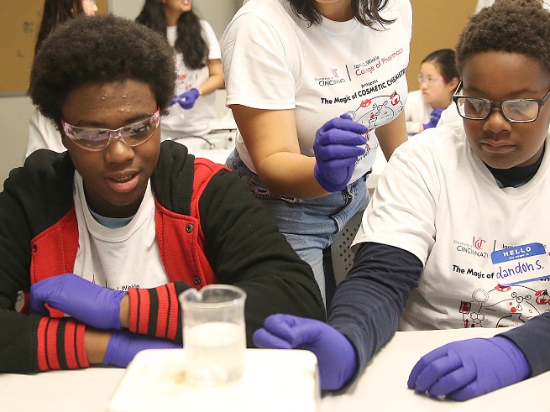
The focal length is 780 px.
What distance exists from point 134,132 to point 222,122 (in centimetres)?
290

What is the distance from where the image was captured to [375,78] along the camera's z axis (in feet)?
5.43

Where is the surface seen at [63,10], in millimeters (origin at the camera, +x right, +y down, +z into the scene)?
(-760, -703, 2762)

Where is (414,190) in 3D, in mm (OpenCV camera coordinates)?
(250, -27, 1427)

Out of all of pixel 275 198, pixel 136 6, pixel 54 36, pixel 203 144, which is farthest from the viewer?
pixel 136 6

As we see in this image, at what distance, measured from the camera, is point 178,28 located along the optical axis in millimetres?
3743

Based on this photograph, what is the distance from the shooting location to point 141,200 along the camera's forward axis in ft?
4.54

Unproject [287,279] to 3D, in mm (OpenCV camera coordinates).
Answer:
(20, 121, 1280)

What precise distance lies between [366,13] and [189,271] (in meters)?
0.65

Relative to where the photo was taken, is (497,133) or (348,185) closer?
(497,133)

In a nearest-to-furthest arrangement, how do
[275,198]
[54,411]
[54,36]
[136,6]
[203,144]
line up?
[54,411] < [54,36] < [275,198] < [203,144] < [136,6]

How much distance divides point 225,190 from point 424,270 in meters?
0.38

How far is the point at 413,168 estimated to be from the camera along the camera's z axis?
1463mm

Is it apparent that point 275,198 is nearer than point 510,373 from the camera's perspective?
No

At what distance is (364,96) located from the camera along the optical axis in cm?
164

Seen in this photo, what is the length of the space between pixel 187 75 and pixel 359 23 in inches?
89.7

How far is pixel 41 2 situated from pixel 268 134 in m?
3.66

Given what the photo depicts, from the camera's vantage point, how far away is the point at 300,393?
818mm

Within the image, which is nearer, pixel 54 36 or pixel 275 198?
pixel 54 36

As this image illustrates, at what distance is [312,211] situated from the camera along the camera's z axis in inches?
64.6

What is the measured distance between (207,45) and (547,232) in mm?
2692

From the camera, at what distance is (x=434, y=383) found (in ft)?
3.32

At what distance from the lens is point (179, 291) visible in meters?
1.18
